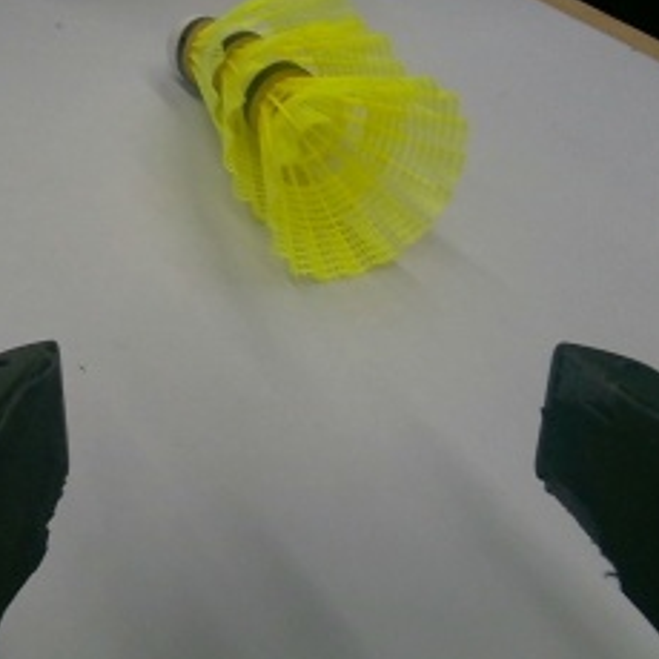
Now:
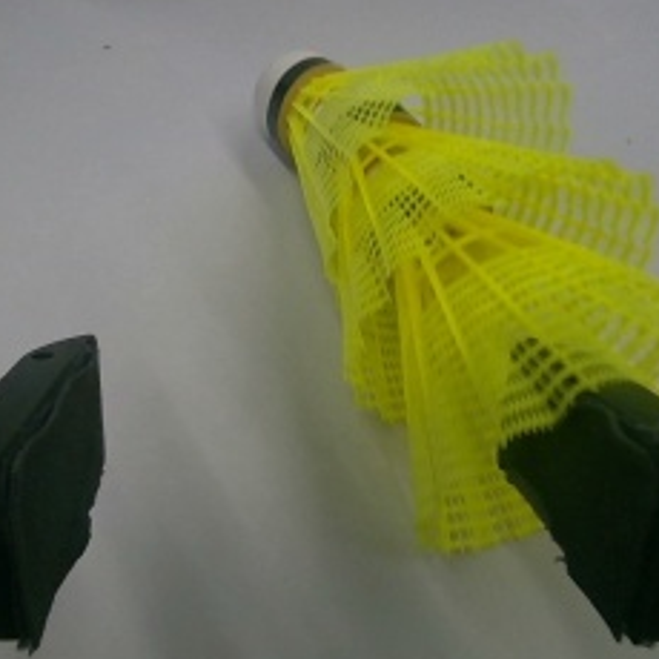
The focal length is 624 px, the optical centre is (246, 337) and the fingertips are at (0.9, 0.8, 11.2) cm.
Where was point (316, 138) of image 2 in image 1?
[210, 65]
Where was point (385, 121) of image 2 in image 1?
[250, 44]
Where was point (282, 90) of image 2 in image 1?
[183, 40]
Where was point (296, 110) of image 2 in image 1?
[194, 50]
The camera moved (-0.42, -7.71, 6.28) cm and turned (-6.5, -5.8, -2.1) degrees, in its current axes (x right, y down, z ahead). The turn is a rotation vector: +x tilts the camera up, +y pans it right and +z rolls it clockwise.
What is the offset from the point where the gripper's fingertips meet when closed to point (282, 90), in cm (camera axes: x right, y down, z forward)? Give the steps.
In image 1: (183, 40)
Lens distortion: small
With the camera's turn undone = (183, 40) rotated by (6.5, 5.8, 2.1) degrees = (257, -52)
Disparity in y = -52 - 90 = -142 px
Pixels from centre = -52 - 337 = -389 px
Depth = (focal length * move down - pixels from centre * move ahead) / disparity = (624 * (-7.71) - (-389) * 6.28) / (-142) = (-4811.04 - (-2442.92)) / (-142) = -2368.12 / (-142) = 16.7 cm
Right of the camera = (x - centre x) * depth / focal length = (282 - 246) * 16.7 / 624 = 1.0 cm
Down from the camera = (y - centre y) * depth / focal length = (90 - 337) * 16.7 / 624 = -6.6 cm
From the fingertips = (right, down, depth) - fingertips = (1.0, -6.6, 16.7) - (0.9, 0.8, 11.2) = (0.1, -7.4, 5.5) cm
Between the fingers? no
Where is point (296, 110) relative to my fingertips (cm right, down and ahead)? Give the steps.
In image 1: (194, 50)
Lens distortion: small
With the camera's turn undone = (194, 50) rotated by (6.5, 5.8, 2.1) degrees = (269, -41)
Disparity in y = -41 - 110 = -151 px
Pixels from centre = -41 - 337 = -378 px
Depth = (focal length * move down - pixels from centre * move ahead) / disparity = (624 * (-7.71) - (-378) * 6.28) / (-151) = (-4811.04 - (-2373.84)) / (-151) = -2437.2 / (-151) = 16.1 cm
Right of the camera = (x - centre x) * depth / focal length = (296 - 246) * 16.1 / 624 = 1.3 cm
Down from the camera = (y - centre y) * depth / focal length = (110 - 337) * 16.1 / 624 = -5.9 cm
From the fingertips = (right, down, depth) - fingertips = (1.3, -5.9, 16.1) - (0.9, 0.8, 11.2) = (0.4, -6.7, 4.9) cm
Between the fingers? no
